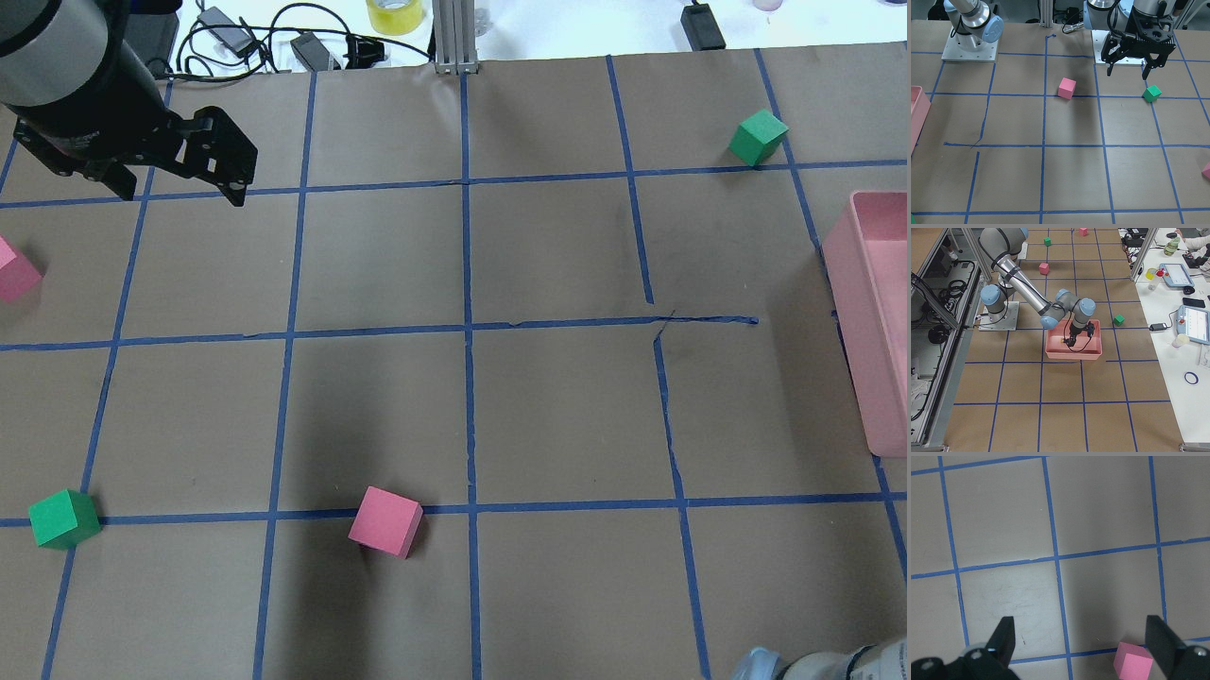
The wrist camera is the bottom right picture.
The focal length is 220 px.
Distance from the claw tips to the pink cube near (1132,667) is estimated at 38 cm.
